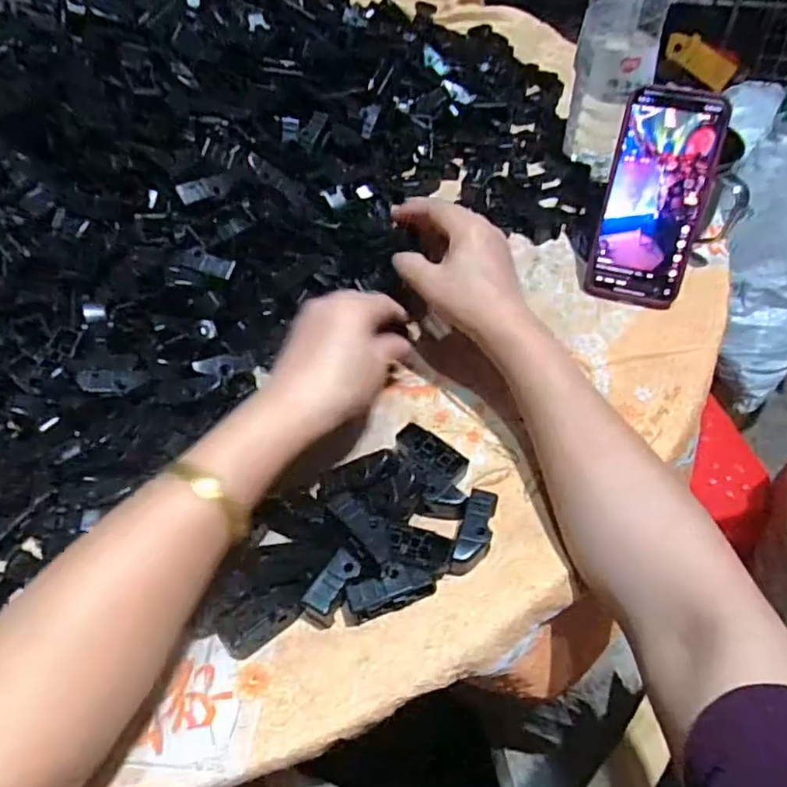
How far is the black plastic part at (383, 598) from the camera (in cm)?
33.7
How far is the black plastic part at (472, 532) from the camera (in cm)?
36.0
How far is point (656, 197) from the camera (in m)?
0.47
